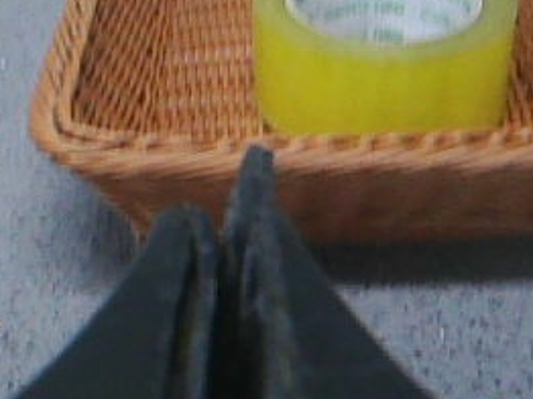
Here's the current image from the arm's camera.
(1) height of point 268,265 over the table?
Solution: Roughly 7 in.
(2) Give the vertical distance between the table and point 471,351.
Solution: Roughly 0 in.
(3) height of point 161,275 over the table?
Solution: Roughly 7 in.
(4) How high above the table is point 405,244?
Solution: Roughly 0 in.
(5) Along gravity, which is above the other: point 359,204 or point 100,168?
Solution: Point 100,168.
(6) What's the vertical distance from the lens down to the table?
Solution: Roughly 10 in.
